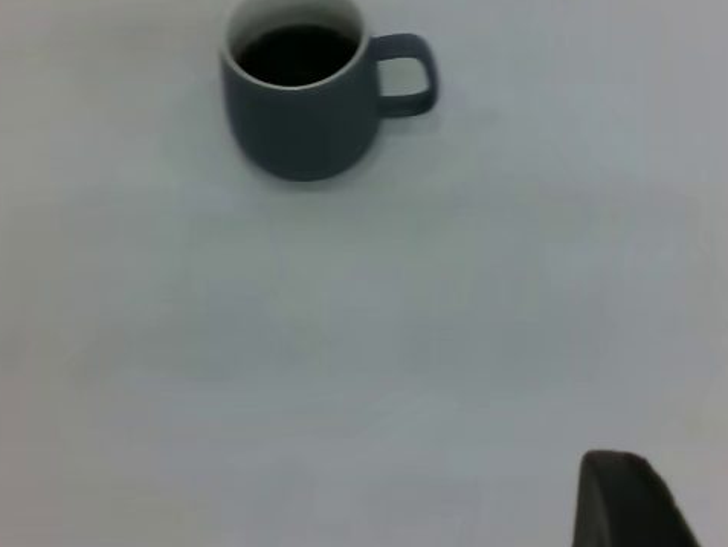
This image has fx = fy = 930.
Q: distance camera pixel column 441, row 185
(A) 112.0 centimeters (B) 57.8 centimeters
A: (B)
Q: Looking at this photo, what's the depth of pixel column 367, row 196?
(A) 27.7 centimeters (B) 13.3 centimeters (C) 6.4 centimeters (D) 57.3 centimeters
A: (D)
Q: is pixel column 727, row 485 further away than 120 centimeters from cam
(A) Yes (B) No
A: (B)
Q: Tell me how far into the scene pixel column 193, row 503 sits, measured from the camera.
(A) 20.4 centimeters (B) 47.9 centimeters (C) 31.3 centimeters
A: (B)
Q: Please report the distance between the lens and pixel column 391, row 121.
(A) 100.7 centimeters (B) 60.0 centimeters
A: (B)
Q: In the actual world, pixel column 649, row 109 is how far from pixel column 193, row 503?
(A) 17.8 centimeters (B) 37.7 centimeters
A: (B)
